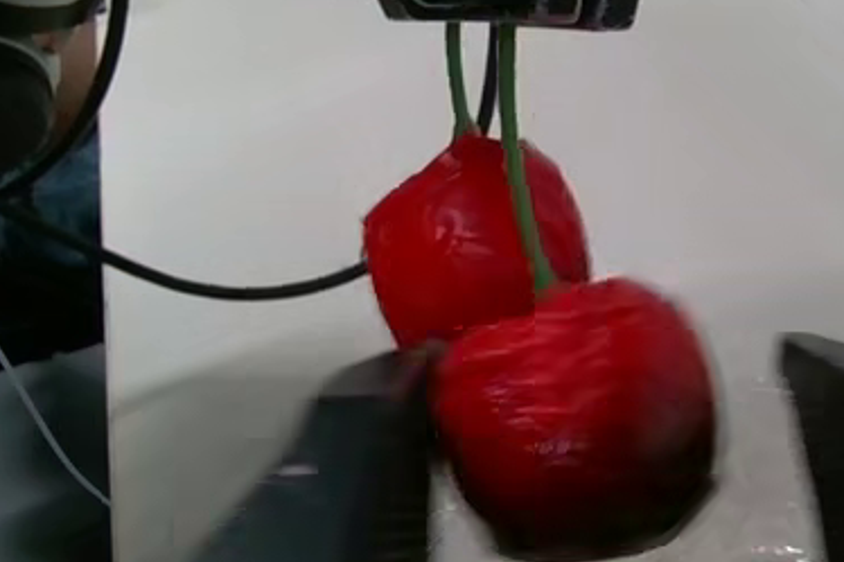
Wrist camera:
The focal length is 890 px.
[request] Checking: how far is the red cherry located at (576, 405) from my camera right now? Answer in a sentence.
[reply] The distance between the lens and the red cherry located at (576, 405) is 8 centimetres.
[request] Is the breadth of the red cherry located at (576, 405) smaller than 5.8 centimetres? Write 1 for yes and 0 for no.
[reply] 1
